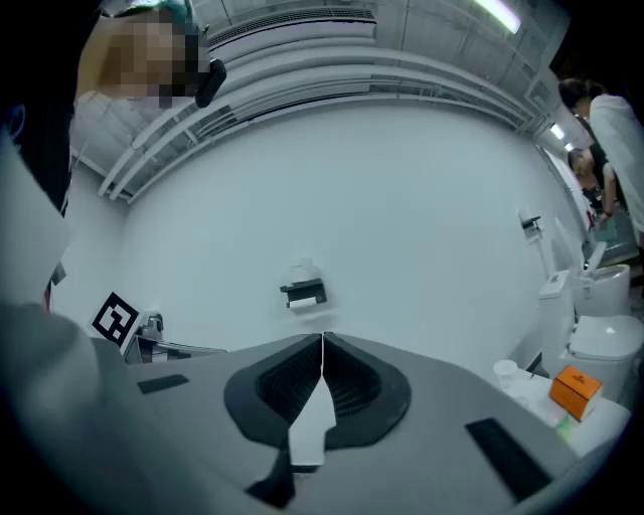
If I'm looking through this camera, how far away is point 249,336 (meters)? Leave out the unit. 0.633
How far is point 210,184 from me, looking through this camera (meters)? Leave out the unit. 0.934
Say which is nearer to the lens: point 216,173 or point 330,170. point 330,170
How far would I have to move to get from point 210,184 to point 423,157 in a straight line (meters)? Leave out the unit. 1.481
